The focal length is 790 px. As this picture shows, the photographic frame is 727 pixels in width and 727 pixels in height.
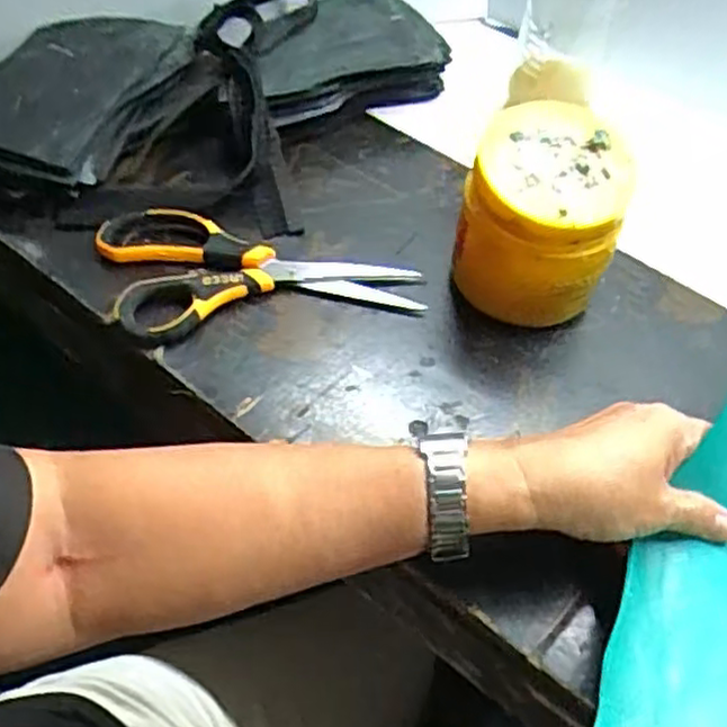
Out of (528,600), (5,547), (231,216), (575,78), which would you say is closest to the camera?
(5,547)

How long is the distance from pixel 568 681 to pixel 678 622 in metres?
0.06

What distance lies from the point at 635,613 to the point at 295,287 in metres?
0.28

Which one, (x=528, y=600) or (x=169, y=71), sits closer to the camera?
(x=528, y=600)

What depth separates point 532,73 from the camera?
2.005 feet

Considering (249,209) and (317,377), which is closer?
(317,377)

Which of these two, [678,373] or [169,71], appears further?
[169,71]

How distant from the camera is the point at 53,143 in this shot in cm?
53.8

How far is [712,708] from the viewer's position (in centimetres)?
32.8

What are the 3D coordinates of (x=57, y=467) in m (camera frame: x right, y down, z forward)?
(-0.131, 0.045, 0.344)

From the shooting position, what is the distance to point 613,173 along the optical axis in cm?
41.9

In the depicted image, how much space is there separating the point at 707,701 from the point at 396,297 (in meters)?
0.28

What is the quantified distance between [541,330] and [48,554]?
0.30 meters

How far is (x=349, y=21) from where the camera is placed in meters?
0.62

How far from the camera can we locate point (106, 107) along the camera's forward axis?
1.853ft

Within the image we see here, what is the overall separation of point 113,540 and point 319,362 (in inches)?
6.88

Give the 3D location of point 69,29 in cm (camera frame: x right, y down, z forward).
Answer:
(-21.4, -24.3, 59.6)

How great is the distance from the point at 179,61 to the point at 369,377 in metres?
0.31

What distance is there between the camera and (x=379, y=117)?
2.061 ft

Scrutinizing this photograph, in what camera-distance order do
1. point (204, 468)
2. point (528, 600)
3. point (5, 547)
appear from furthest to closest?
1. point (528, 600)
2. point (204, 468)
3. point (5, 547)

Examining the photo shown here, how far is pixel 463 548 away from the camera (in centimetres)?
36.1

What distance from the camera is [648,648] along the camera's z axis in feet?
1.13

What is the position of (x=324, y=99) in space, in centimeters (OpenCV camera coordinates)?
(-2.8, -19.4, 59.1)
